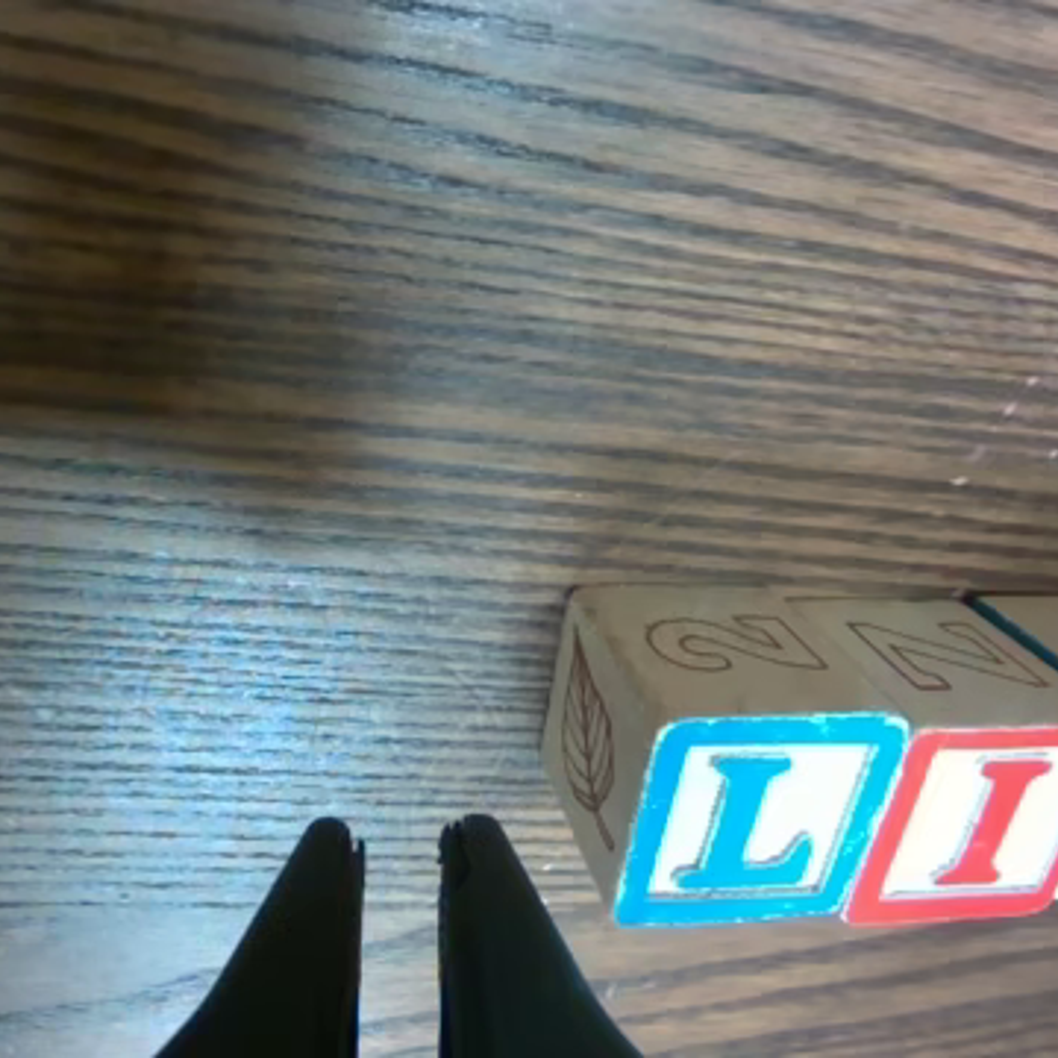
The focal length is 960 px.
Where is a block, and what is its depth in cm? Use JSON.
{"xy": [1015, 739], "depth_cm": 10.7}
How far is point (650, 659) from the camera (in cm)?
11.0
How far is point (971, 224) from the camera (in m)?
0.112
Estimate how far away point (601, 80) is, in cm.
10.0
